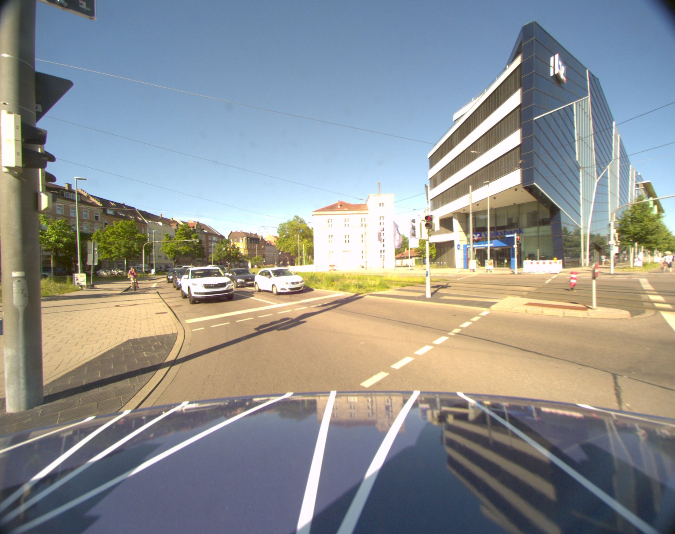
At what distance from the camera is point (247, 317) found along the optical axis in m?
8.20

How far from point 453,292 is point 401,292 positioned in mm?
2379

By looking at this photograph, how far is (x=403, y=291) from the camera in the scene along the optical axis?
12647 mm

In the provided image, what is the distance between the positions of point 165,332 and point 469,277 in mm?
21553

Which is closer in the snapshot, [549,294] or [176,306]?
[549,294]

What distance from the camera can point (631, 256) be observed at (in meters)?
24.7

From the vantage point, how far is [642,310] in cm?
689

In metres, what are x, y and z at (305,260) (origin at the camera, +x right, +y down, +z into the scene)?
(-8.20, -1.74, 63.33)

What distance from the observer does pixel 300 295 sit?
1309 centimetres

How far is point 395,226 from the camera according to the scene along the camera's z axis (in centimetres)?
3231

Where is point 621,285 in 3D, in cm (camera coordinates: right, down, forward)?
(1415, 95, 1245)

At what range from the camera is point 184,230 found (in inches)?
2463

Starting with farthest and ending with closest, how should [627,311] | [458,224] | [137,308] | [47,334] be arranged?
[458,224], [137,308], [627,311], [47,334]

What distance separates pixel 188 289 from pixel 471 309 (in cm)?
1093

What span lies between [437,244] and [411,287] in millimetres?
35898

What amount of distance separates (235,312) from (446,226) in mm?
39035

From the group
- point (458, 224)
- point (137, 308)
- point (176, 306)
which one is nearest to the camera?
point (137, 308)

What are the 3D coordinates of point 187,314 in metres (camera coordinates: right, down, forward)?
(-5.68, 1.78, 9.22)

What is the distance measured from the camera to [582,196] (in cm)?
3127

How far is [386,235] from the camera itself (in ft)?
171

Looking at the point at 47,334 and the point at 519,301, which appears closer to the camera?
the point at 47,334

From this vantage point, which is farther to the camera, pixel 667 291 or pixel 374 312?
pixel 667 291

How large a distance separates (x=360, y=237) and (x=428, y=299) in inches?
1763
